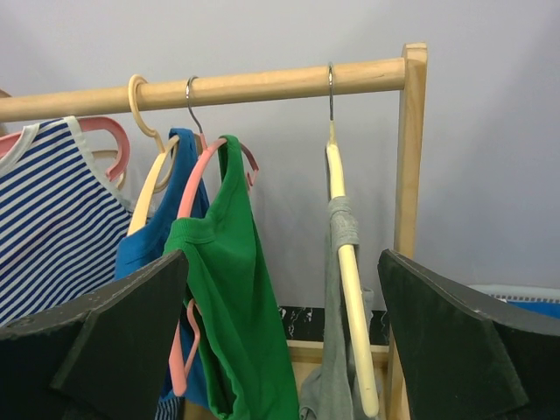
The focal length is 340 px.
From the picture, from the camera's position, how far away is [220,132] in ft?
2.136

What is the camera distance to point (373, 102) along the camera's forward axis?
1.897 ft

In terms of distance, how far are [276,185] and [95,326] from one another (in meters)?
0.614

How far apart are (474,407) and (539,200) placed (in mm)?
684

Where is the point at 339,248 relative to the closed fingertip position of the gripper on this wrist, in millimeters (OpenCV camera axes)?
(42, 5, 99)

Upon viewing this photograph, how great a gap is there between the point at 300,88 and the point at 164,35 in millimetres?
381

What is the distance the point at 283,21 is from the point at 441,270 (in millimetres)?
572

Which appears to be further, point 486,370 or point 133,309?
point 133,309

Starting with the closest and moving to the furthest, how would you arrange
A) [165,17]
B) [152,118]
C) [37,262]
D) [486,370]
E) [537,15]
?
[486,370]
[37,262]
[537,15]
[165,17]
[152,118]

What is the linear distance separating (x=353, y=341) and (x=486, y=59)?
51.2 centimetres

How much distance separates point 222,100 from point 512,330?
1.080 ft

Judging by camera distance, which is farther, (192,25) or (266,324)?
(192,25)

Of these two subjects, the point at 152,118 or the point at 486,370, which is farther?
the point at 152,118

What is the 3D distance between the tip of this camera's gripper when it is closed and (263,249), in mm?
629

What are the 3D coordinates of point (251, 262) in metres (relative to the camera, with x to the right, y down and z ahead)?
(-0.040, 0.060, 0.426)

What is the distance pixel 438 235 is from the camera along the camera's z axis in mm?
683

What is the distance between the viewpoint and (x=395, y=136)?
59.8cm

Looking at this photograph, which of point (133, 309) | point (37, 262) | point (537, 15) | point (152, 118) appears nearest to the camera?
point (133, 309)

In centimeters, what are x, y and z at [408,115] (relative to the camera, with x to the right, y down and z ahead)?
(11.4, -8.9, 31.1)

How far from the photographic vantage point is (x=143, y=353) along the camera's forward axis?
0.344 ft

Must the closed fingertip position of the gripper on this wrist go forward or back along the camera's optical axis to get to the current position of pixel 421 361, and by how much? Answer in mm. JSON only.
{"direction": "back", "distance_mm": 45}

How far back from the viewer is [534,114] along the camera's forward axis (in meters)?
0.544

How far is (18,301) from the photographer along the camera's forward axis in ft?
1.163

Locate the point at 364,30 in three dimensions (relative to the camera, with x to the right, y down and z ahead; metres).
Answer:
(0.125, -0.284, 0.526)

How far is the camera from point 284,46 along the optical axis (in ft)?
1.822

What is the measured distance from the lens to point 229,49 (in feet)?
1.874

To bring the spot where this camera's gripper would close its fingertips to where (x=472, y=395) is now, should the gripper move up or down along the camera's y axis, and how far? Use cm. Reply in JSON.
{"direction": "down", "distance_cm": 2.1}
